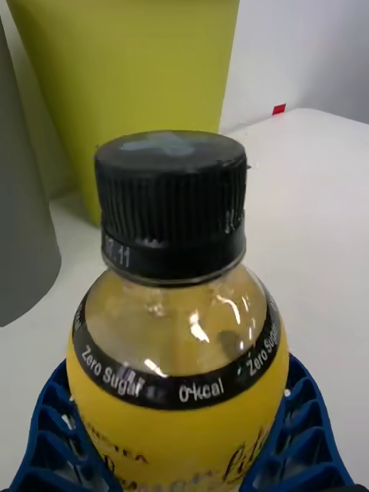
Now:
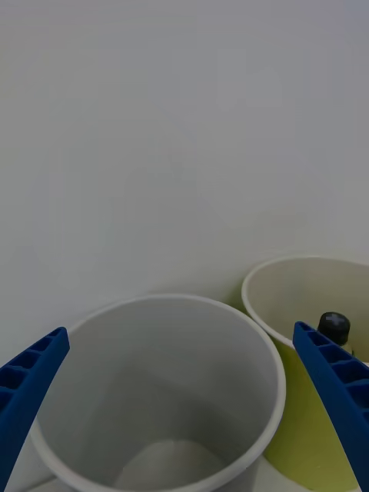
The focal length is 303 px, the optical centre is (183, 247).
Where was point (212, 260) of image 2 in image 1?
out of view
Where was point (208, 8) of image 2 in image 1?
out of view
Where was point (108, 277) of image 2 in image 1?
out of view
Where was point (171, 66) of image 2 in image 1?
out of view
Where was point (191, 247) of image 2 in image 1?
out of view
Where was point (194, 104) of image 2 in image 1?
out of view
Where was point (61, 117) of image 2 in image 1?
out of view
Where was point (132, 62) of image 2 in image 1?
out of view
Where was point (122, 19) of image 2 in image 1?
out of view
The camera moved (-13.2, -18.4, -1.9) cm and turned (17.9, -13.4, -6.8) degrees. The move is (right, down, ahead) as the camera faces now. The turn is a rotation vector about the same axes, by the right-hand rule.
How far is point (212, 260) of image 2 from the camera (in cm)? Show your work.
In image 1: out of view, so can't triangulate
Depth by eye ≈ 39.3 cm
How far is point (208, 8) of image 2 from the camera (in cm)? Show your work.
In image 1: out of view, so can't triangulate
Depth by eye ≈ 30.7 cm
